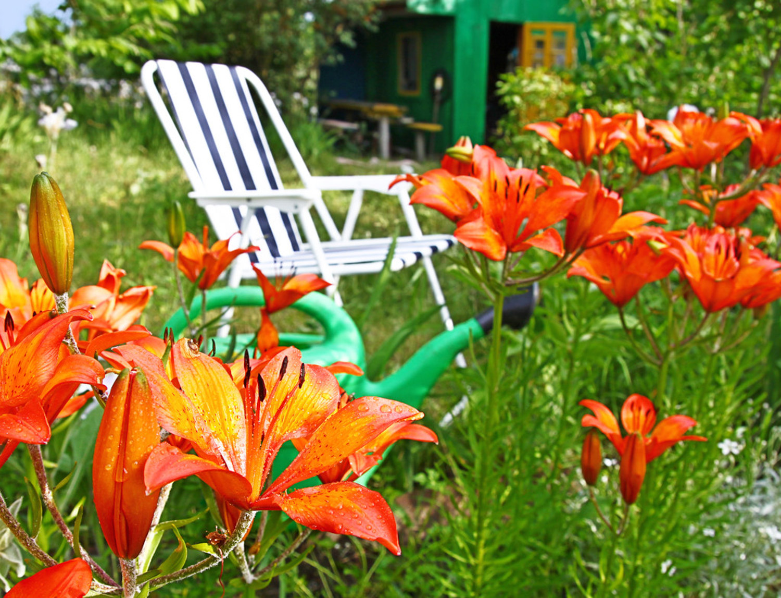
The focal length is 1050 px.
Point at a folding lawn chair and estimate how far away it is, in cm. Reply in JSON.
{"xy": [259, 187], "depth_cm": 265.7}
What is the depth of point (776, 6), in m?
2.483
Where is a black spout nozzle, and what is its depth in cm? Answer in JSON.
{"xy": [513, 309], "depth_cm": 139.1}
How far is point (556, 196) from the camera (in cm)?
99.5
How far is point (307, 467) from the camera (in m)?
0.751
